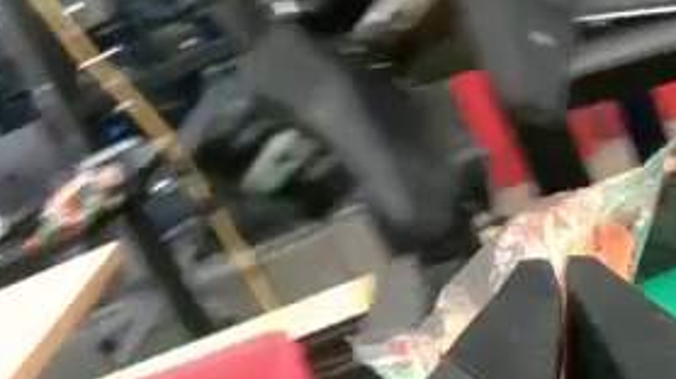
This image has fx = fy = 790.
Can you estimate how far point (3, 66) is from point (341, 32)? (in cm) 330.9cm
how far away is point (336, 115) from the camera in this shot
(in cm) 21.9cm
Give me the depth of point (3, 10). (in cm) 318.7cm
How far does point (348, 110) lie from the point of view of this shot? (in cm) 21.6cm
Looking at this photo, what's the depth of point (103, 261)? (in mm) 1106mm
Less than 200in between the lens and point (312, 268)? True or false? true
